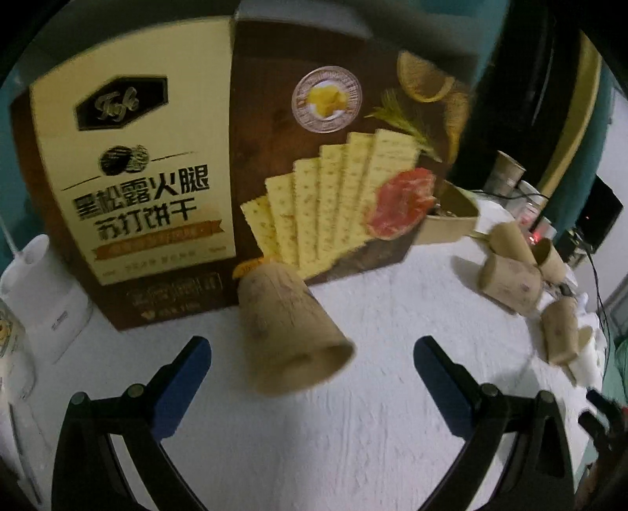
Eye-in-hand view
(1) I need the width of the small brown paper cup near 289,328.
[1] 8.7 centimeters [2] 5.8 centimeters
Solution: 2
(2) Is the cracker box near 165,165 or is the small brown paper cup near 289,328 the farther one from the camera?
[1] the cracker box [2] the small brown paper cup
Solution: 2
